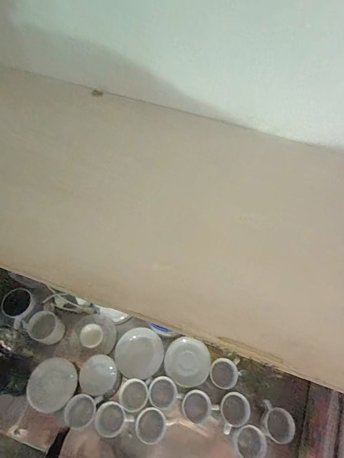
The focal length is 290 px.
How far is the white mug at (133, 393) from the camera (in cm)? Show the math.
Edges: (133, 378), (133, 413)
Real size ≈ 10.7 cm
Apparent size = 413 - 378 = 35 px
Distance from the camera = focal length * real size / apparent size = 290 * 10.7 / 35 = 88.7 cm
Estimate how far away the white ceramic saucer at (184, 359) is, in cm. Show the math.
Edges: (186, 336), (186, 388)
Real size ≈ 16.1 cm
Apparent size = 388 - 336 = 52 px
Distance from the camera = focal length * real size / apparent size = 290 * 16.1 / 52 = 89.8 cm
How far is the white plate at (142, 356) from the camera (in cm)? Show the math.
Edges: (139, 327), (139, 379)
Real size ≈ 17.1 cm
Apparent size = 379 - 327 = 52 px
Distance from the camera = focal length * real size / apparent size = 290 * 17.1 / 52 = 95.4 cm
